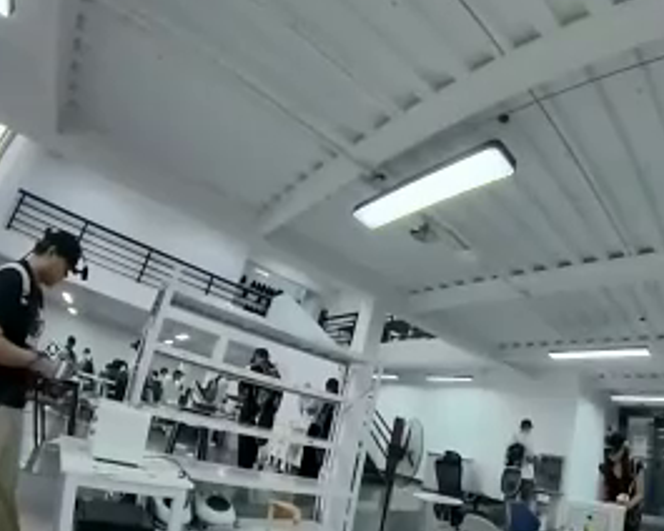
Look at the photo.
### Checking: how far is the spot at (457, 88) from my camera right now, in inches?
around 71.4in

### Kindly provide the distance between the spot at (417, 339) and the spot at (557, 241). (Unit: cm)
around 301.0cm

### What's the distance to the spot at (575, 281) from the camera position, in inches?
around 113.1in

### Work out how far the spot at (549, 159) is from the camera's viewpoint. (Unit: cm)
around 204.1cm

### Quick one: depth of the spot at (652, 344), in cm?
around 344.4cm

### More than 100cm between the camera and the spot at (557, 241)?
yes

